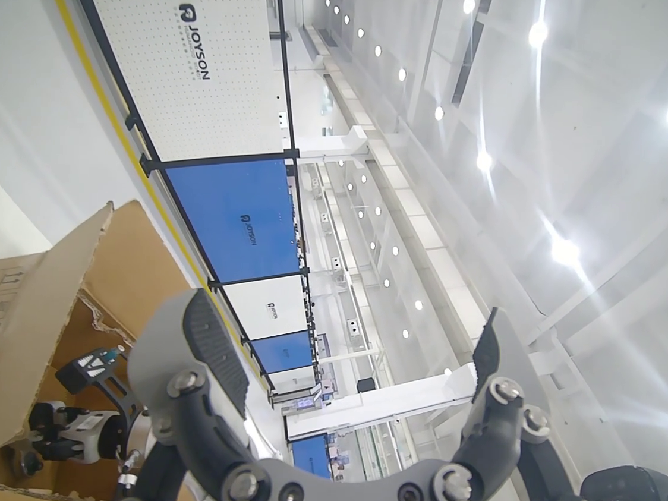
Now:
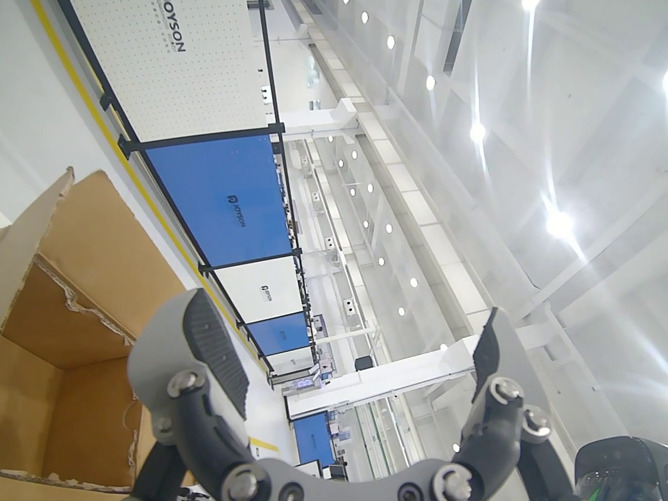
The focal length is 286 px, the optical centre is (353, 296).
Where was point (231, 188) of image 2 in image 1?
[244, 208]
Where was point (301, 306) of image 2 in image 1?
[306, 325]
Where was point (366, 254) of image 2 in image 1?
[372, 274]
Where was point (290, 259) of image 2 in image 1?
[298, 277]
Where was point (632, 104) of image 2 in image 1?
[637, 136]
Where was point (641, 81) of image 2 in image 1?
[646, 115]
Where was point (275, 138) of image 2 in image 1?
[289, 161]
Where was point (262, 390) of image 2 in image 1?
[262, 409]
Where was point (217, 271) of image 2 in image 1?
[225, 287]
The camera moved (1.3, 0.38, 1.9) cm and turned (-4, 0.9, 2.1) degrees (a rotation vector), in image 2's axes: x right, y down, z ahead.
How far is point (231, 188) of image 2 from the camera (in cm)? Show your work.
In image 1: (244, 208)
Lens distortion: small
Without the rotation = (244, 208) rotated by (4, -0.9, -2.1) degrees = (232, 189)
Parallax in x = 232 - 231 = 1 px, too small to triangulate
Estimated depth ≈ 246.7 cm
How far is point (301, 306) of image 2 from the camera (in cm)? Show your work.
In image 1: (306, 325)
Lens distortion: small
Without the rotation = (306, 325) rotated by (4, -0.9, -2.1) degrees = (302, 307)
Parallax in x = 302 - 301 = 1 px, too small to triangulate
Estimated depth ≈ 433.8 cm
